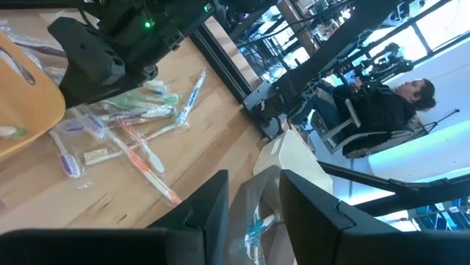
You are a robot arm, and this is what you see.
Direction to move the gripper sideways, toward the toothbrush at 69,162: left.
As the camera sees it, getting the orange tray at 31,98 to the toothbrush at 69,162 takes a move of 1.7 cm right, 7.2 cm down and 3.2 cm forward.
